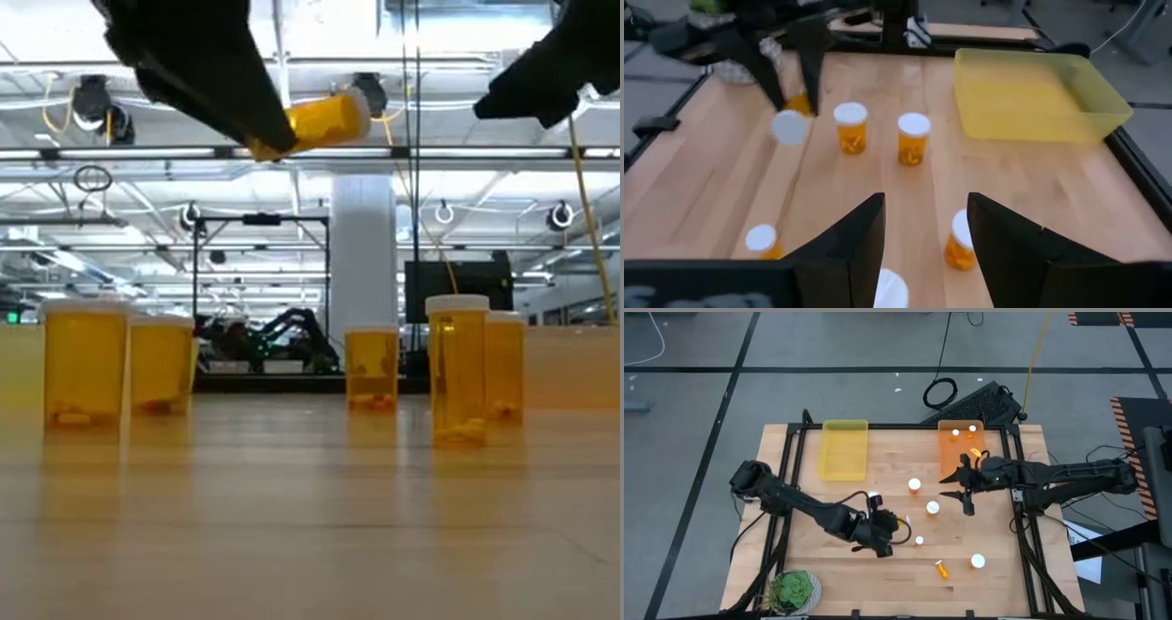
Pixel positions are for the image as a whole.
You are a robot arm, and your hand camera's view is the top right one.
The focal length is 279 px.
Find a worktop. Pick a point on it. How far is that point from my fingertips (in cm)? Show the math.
Where the fingertips would meet: pixel (925, 202), depth ≈ 10.9 cm
Worktop: pixel (880, 185), depth ≈ 38.2 cm
Ahead = object depth - fingertip depth = 38.2 - 10.9 = 27.3 cm
Right of the fingertips ≈ -3.6 cm
Down from the fingertips ≈ 2.2 cm
Distance = sqrt(ahead^2 + right^2 + down^2) = sqrt(27.3^2 + (-3.6)^2 + 2.2^2) = 27.6 cm
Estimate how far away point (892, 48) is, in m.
0.621
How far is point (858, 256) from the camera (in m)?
0.064
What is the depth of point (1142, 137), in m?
1.806
